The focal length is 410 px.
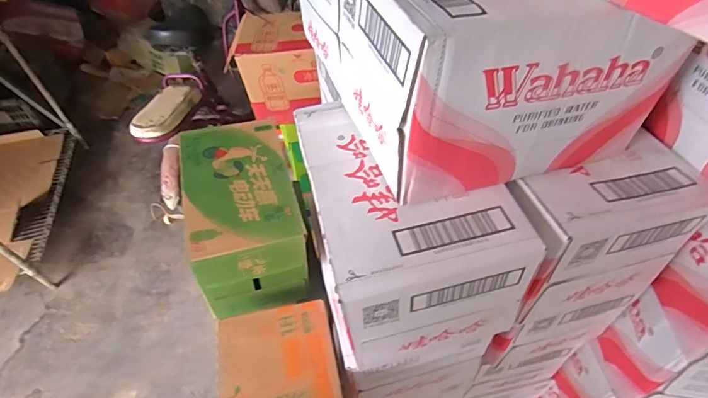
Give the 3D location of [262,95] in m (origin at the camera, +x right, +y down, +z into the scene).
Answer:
(-0.228, -0.258, 1.014)

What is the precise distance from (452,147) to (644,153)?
1.117 feet

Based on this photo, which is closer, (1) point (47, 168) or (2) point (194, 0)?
(1) point (47, 168)

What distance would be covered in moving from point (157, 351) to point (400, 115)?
4.507 feet

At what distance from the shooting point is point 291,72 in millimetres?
962

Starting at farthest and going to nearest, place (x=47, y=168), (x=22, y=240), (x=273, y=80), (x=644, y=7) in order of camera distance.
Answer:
(x=47, y=168)
(x=22, y=240)
(x=273, y=80)
(x=644, y=7)

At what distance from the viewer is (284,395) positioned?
1.999ft

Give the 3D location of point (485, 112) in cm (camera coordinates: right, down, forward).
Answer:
(14.5, -9.6, 45.1)

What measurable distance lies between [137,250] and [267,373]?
125.0 centimetres

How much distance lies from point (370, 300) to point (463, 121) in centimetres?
22.9

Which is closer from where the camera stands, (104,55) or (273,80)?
(273,80)

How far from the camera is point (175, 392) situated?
1.305 metres

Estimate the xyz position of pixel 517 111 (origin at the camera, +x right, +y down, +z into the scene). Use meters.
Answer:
(0.185, -0.099, 0.463)

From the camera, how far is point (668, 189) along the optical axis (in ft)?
1.809

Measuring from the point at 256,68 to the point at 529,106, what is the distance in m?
0.680

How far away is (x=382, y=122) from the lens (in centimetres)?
52.5

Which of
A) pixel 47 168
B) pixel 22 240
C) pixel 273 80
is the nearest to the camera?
pixel 273 80

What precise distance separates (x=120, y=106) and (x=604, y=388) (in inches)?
91.97

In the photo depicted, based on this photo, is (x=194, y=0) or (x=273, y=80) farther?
(x=194, y=0)

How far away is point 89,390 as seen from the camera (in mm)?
1315

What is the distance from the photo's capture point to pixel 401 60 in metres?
0.422

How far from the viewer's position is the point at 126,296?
60.25 inches

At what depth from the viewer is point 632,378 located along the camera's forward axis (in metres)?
0.740
